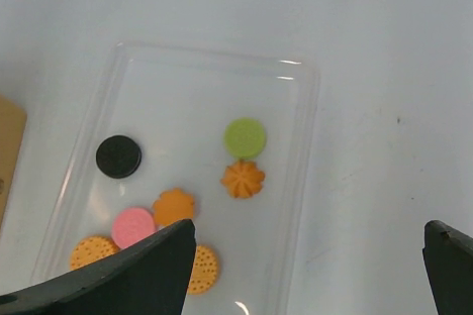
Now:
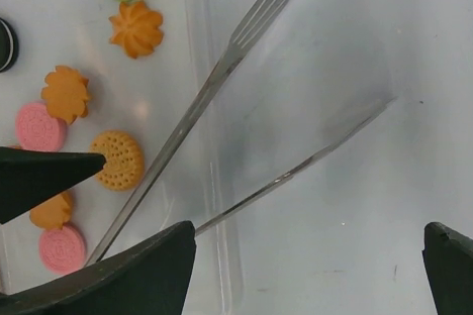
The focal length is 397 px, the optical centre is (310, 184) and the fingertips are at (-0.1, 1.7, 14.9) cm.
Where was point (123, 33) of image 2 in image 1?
[237, 179]
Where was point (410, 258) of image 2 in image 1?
out of view
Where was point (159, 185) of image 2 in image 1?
[225, 299]
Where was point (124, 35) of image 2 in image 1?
[237, 181]
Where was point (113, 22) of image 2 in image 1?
[229, 170]
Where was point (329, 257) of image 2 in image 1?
out of view
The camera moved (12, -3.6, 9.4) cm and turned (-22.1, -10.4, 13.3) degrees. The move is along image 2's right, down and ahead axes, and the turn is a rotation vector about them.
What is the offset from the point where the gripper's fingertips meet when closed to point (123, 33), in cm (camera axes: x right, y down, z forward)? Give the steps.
Match in image 1: (237, 179)
Lens distortion: small
With the camera's turn undone = (237, 179) rotated by (22.1, 10.4, -13.3) degrees = (290, 30)
Parallax in x = 290 − 123 = 167 px
Pixels from centre = 290 − 310 = -20 px
Depth = (focal length × move right − pixels from centre × move ahead) ÷ parallax = (397 × 12 − (-20) × 9.4) ÷ 167 = (4764 − (-188)) ÷ 167 = 4952 ÷ 167 = 29.7 cm
Right of the camera ≈ -14.1 cm
Down from the camera ≈ -11.4 cm
From the fingertips = (right, down, depth) − fingertips = (-14.1, -11.4, 29.7) − (-0.1, 1.7, 14.9) = (-14.0, -13.1, 14.8) cm
Is that point where the fingertips would close? no
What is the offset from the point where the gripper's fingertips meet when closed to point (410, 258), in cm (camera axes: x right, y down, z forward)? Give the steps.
Match in image 1: out of view, so can't triangulate
Estimated depth ≈ 28.3 cm
Right of the camera = (x − centre x) × depth ÷ focal length = (410 − 310) × 28.3 ÷ 397 = 7.1 cm
Down from the camera = (y − centre y) × depth ÷ focal length = (258 − 184) × 28.3 ÷ 397 = 5.3 cm
From the fingertips = (right, down, depth) − fingertips = (7.1, 5.3, 28.3) − (-0.1, 1.7, 14.9) = (7.2, 3.6, 13.4) cm
Is that point where the fingertips would close? no
